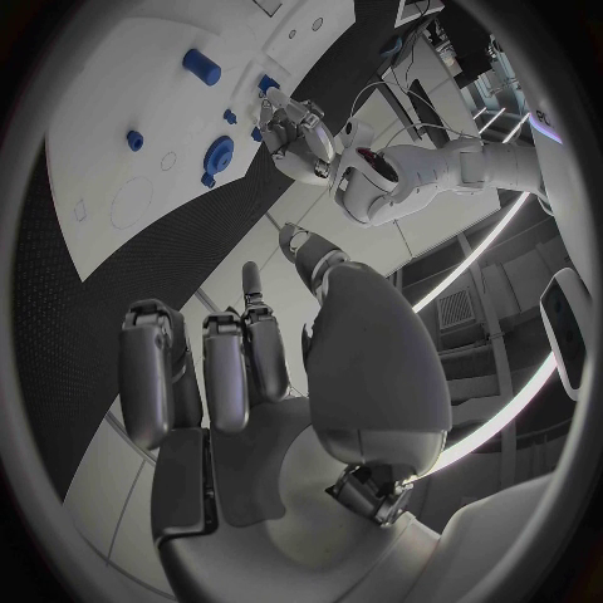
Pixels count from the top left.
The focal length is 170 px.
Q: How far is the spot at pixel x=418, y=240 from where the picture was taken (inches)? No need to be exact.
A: 50in.
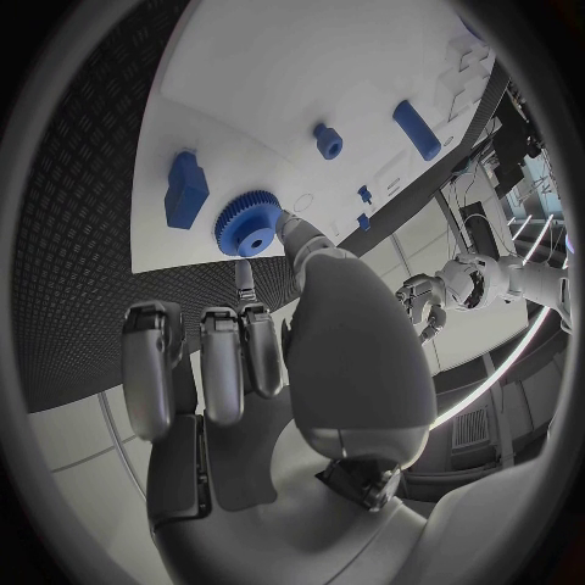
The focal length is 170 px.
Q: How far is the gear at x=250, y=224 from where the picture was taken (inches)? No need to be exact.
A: 5in.
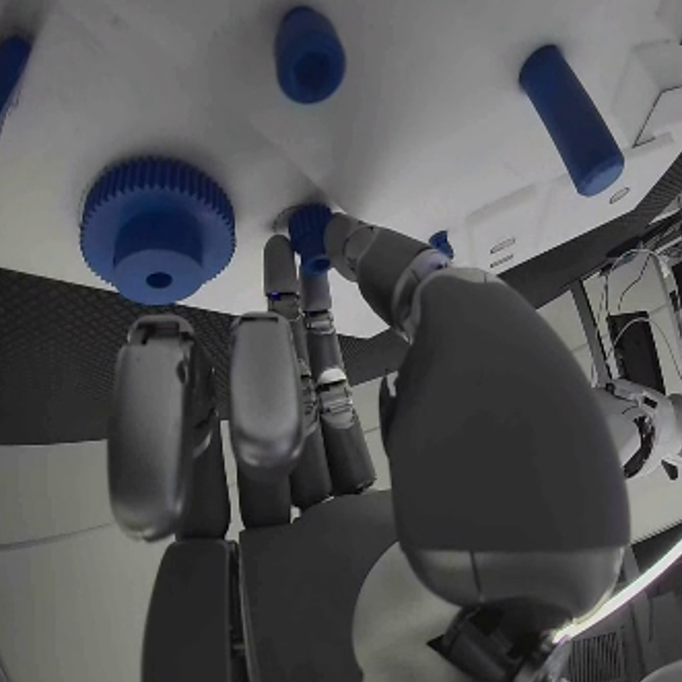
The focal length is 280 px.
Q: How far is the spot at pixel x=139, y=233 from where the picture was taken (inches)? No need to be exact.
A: 3in.
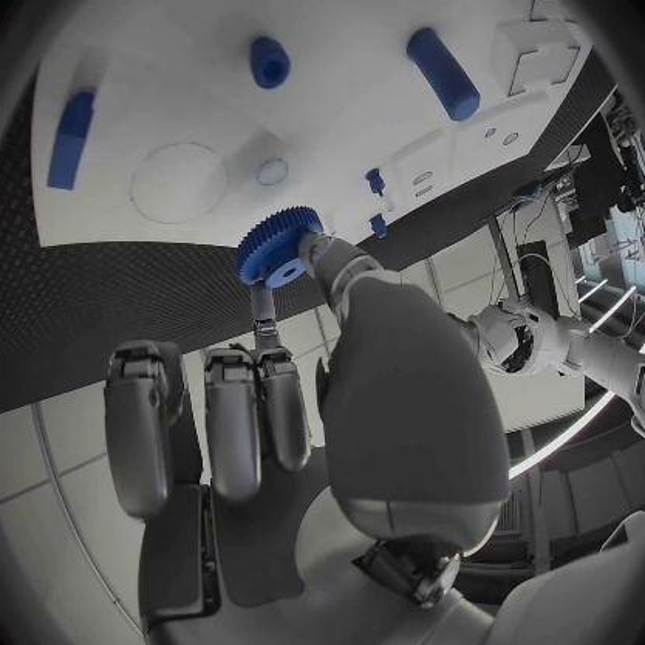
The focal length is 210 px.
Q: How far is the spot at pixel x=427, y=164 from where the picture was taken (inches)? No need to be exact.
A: 7in.
